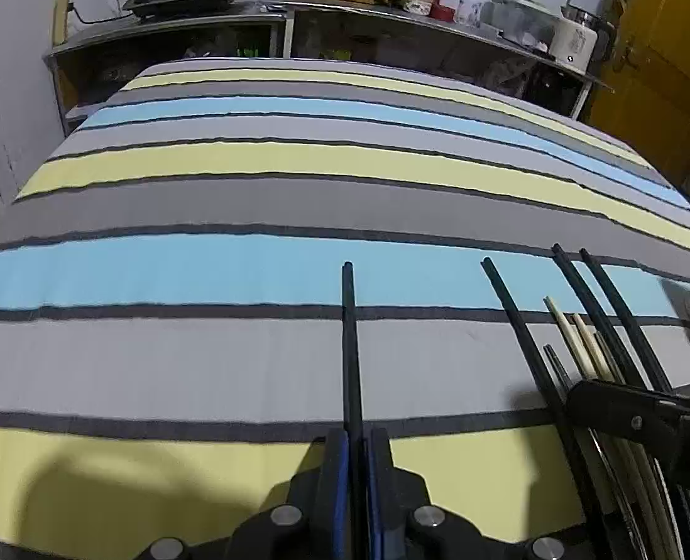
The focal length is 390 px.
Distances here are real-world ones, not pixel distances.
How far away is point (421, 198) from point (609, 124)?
1537mm

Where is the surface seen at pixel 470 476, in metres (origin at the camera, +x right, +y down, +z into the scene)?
(0.043, 0.066, 0.114)

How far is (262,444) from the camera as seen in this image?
0.11 metres

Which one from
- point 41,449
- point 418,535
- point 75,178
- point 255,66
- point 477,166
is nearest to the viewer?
point 418,535

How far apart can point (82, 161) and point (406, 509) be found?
0.29 metres

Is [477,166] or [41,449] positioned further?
[477,166]

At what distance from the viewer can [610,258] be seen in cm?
22.3

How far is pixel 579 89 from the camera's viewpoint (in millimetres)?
1075

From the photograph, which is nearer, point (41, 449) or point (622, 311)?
point (41, 449)

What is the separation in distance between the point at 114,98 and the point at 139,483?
1.226 feet

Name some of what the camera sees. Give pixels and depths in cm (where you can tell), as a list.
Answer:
- black chopstick [350,341]: 14.7 cm
- steel counter [259,18]: 84.1 cm
- striped cloth [233,210]: 19.4 cm
- yellow door [673,35]

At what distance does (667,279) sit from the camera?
227mm

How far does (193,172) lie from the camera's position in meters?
0.22

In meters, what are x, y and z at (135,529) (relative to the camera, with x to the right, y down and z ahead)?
(-0.066, 0.073, 0.087)

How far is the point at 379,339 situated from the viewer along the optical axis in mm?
149

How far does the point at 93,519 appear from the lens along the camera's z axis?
0.279 feet

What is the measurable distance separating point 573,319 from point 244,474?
0.17m

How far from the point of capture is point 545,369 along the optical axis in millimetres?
150
